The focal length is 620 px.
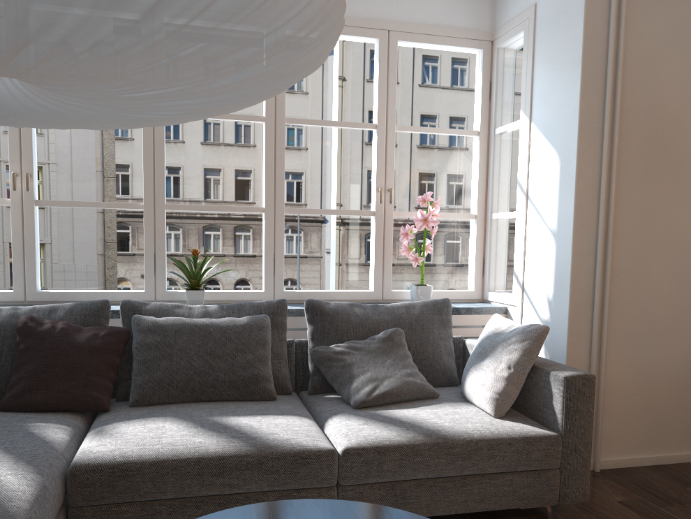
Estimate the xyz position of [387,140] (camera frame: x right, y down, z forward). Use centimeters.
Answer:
(26, -74, 388)

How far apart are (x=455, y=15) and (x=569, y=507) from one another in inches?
116

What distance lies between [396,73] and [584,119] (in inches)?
48.6

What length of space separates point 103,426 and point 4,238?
5999 centimetres

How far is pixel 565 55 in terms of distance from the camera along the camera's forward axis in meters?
3.27

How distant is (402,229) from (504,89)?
90.7ft

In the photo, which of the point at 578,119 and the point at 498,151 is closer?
the point at 578,119

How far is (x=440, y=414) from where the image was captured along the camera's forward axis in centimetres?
266

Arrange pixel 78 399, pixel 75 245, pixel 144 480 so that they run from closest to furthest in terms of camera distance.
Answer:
pixel 144 480 → pixel 78 399 → pixel 75 245

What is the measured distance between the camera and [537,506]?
98.3 inches

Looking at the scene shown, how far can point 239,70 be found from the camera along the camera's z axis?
1191mm

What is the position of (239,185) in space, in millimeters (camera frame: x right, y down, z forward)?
(-9793, -6770, 57372)

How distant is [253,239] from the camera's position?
188 feet

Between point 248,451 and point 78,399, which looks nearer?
point 248,451

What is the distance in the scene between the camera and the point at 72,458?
2.24 metres

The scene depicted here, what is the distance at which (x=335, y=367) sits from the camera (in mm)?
2942

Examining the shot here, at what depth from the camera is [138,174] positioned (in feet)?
188

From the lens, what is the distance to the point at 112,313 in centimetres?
321

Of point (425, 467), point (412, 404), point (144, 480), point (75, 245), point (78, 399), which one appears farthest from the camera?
point (75, 245)

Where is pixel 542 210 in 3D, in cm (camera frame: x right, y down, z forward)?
(108, -27, 343)

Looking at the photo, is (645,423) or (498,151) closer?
(645,423)

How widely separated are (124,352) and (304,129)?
55386 millimetres

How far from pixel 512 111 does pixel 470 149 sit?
23.7m
